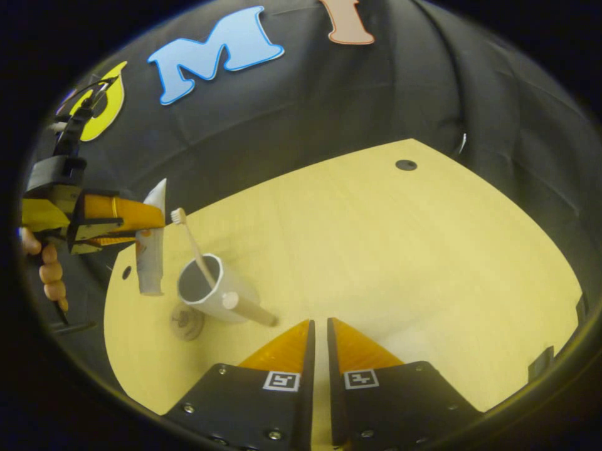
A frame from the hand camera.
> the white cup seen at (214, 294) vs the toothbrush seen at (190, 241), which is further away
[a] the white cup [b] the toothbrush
b
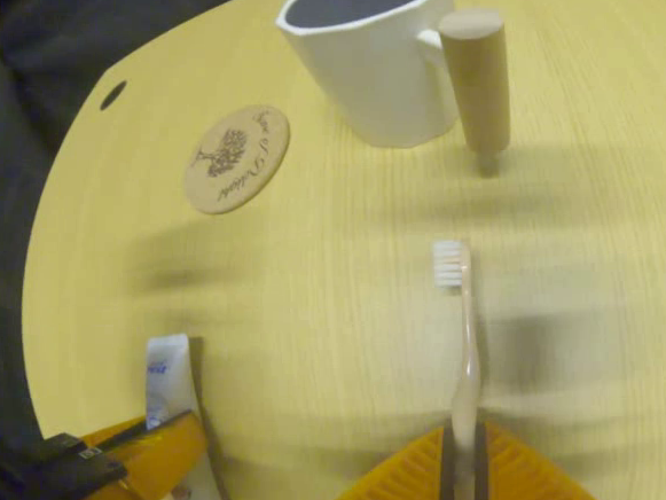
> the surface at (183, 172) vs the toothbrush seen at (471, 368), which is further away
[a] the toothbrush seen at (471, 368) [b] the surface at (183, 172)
b
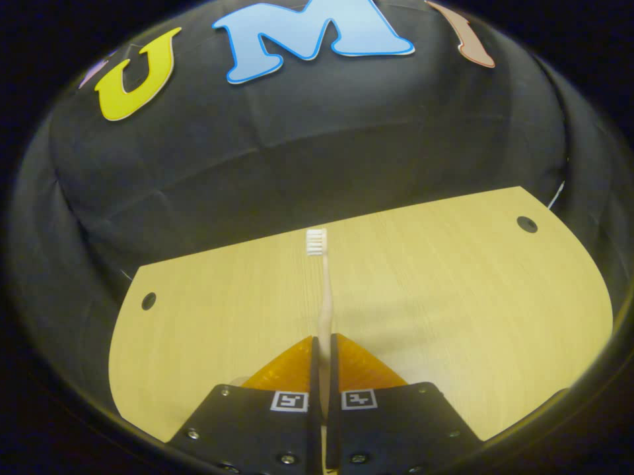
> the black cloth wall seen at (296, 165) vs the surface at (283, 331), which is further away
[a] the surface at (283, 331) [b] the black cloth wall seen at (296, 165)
b
